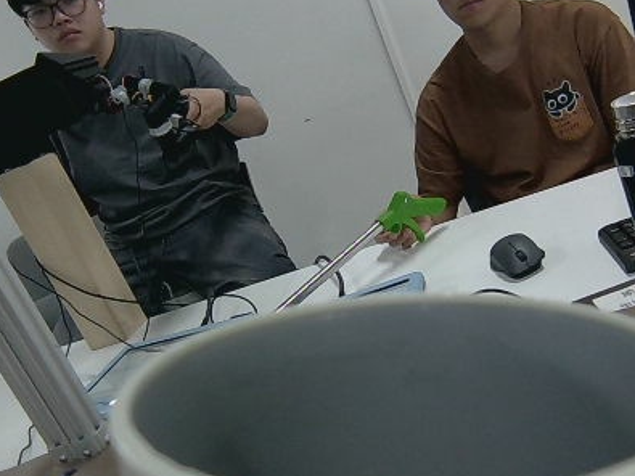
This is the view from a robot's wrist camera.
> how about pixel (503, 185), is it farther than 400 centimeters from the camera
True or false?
False
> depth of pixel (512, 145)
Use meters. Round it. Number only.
1.53
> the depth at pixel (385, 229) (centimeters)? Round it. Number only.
125
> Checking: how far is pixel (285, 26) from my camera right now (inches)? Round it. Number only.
100
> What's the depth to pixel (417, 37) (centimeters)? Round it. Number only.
247
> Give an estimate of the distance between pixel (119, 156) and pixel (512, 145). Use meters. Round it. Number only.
0.94
